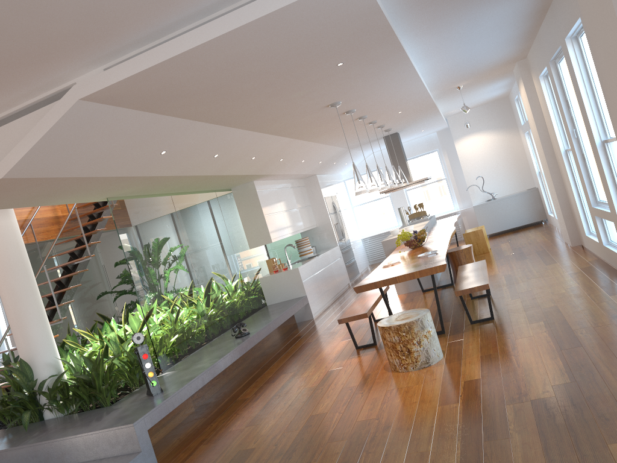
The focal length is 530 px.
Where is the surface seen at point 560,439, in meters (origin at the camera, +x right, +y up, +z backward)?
(1.27, -1.05, -2.68)

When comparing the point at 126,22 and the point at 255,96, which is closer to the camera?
the point at 126,22

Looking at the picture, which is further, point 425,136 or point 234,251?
point 425,136

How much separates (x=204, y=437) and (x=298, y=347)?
2305mm

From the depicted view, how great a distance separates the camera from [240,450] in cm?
383

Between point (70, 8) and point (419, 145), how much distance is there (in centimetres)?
1050

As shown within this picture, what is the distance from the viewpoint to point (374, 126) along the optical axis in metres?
8.24

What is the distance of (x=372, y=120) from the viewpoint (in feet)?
24.7

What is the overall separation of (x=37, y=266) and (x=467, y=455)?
6.64m

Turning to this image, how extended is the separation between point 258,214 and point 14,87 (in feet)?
16.7

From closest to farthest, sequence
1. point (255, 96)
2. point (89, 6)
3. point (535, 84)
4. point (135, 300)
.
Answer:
point (89, 6)
point (255, 96)
point (535, 84)
point (135, 300)

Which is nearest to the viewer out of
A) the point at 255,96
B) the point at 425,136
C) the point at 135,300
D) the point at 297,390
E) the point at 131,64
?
the point at 131,64

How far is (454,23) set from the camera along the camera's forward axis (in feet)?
15.4

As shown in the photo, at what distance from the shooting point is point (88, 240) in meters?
7.58

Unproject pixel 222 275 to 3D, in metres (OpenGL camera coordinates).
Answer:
(-1.17, -0.59, -7.25)

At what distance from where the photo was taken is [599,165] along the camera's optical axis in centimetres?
501

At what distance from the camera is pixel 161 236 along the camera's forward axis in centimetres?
618

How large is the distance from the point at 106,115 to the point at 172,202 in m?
3.09

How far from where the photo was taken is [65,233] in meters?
8.01

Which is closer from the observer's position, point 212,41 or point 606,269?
point 212,41

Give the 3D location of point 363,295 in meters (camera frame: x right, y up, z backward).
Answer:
(0.66, -0.77, -6.39)

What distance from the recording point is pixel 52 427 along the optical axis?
4.61 meters

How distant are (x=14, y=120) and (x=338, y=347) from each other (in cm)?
384
